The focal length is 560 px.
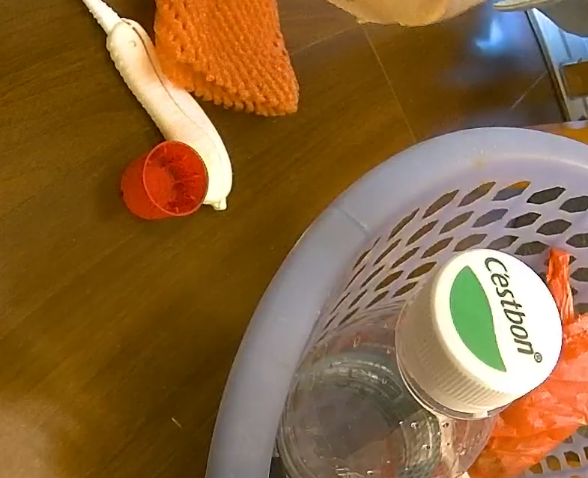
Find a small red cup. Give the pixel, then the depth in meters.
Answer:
(162, 182), 0.290 meters

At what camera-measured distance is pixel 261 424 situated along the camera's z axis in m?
0.09

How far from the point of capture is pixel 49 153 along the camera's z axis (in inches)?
10.13

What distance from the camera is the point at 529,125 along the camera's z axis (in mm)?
621

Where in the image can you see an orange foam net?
(225, 31)

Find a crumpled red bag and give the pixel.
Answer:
(562, 386)

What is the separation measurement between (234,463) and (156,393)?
20.9 cm

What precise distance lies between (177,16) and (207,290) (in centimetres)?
15.4

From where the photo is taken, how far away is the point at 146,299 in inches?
11.15

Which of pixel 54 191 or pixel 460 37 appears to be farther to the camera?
pixel 460 37

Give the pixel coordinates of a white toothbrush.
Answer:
(147, 66)

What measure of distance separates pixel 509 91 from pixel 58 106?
504mm

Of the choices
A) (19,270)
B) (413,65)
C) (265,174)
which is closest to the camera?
(19,270)

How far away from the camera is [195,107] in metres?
0.30

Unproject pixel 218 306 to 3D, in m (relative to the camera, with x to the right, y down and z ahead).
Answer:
(-0.043, 0.038, 0.312)

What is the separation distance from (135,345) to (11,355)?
66 millimetres

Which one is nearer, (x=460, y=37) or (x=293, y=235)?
(x=293, y=235)

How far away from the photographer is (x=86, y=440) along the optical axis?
250mm

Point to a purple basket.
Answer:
(238, 417)

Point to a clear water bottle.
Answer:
(371,417)

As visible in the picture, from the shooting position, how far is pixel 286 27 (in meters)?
0.37

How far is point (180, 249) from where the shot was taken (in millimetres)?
301

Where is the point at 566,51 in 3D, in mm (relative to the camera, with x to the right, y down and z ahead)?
(402, -293, 730)
